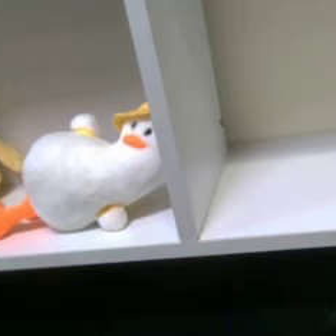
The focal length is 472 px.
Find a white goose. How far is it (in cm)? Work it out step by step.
Location: (86, 175)
Opposite edges: (56, 132), (72, 228)
Span in the image = √((72 - 56)² + (228 - 132)²) = 97 px
Actual span ≈ 7.4 cm
Distance = focal length × actual span / span in the image = 472 × 7.4 / 97 = 36.0 cm
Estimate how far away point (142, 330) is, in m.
0.39
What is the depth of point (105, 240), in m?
0.35
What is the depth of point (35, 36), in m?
0.44
